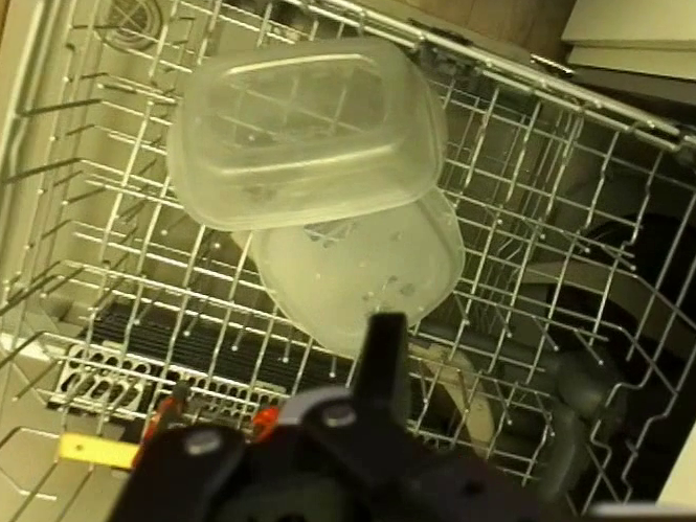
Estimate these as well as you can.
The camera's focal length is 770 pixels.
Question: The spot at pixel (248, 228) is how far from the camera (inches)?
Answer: 24.5 inches.

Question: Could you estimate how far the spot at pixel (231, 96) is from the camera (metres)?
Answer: 0.615 metres.

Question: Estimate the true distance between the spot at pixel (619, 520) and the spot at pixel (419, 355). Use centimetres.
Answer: 65.2 centimetres.

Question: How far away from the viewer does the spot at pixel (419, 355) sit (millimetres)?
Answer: 739 millimetres.

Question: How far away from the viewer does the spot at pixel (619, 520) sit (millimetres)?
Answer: 91 millimetres.

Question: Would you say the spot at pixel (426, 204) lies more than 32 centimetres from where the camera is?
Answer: Yes.

